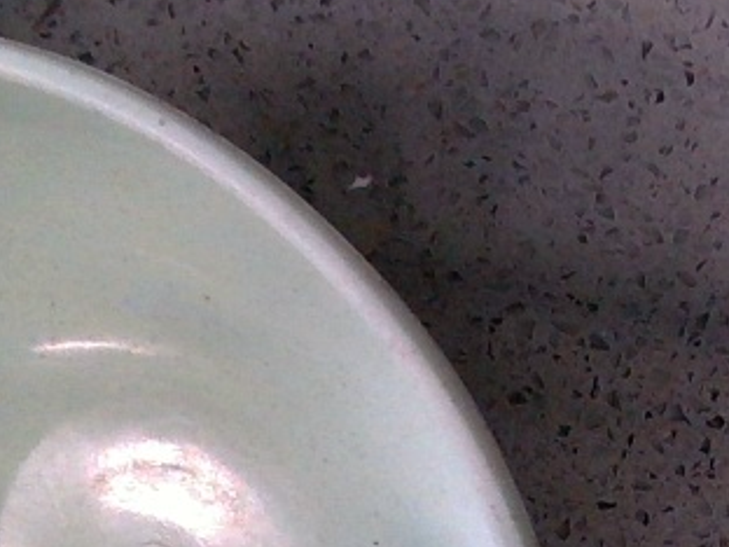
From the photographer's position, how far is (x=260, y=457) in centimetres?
13.3

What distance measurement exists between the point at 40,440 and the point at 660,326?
0.10 metres

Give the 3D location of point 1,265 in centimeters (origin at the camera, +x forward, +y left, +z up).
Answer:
(12.5, 4.7, 0.1)

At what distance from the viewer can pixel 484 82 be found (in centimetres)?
15.9

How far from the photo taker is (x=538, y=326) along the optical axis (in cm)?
15.1

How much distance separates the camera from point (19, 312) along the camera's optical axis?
131 millimetres

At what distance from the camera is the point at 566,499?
5.73 inches

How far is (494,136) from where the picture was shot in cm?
15.7

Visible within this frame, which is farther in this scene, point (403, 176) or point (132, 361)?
point (403, 176)

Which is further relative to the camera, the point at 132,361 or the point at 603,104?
the point at 603,104

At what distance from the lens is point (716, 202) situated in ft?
0.50

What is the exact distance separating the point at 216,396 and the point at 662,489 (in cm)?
7.2

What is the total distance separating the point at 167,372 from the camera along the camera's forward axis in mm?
134

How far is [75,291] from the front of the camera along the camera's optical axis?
0.13 metres

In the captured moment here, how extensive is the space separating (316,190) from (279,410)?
0.04 metres

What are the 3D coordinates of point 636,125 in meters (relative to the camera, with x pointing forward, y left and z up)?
(0.155, -0.045, 0.025)

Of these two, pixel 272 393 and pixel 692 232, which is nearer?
pixel 272 393

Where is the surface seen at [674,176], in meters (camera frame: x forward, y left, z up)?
(0.153, -0.051, 0.016)

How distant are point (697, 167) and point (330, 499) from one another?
81 mm

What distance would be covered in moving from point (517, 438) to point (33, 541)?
76 millimetres

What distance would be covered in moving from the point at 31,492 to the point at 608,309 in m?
0.09
